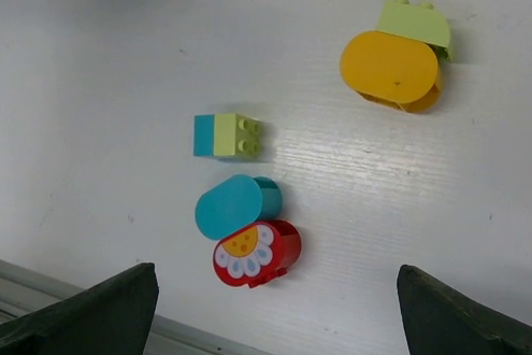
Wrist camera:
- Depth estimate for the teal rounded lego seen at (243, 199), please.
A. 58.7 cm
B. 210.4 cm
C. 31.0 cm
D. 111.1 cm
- C
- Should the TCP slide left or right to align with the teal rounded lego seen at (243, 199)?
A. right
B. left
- B
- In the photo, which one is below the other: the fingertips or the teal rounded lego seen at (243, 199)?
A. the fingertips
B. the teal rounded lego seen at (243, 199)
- A
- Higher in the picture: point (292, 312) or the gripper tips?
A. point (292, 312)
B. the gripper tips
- B
